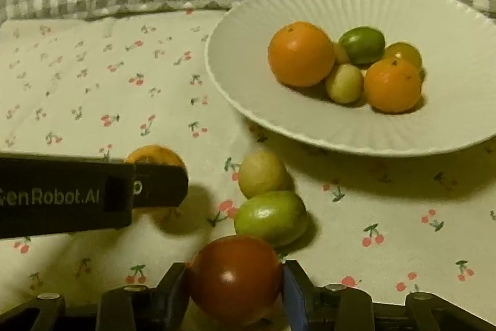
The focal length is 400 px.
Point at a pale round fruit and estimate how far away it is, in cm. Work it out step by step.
Pixel: (263, 174)
Edge pixels: (238, 175), (285, 167)
Span in the image = √((285 - 238)² + (175 - 167)²) = 48 px
Actual span ≈ 2.4 cm
Distance = focal length · actual span / span in the image = 400 · 2.4 / 48 = 20.0 cm
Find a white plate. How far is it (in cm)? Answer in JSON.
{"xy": [475, 106], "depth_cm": 19.5}
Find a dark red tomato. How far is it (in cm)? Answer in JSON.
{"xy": [235, 279], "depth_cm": 12.2}
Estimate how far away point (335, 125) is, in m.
0.203
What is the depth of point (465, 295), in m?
0.151
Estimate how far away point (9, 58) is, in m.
0.388
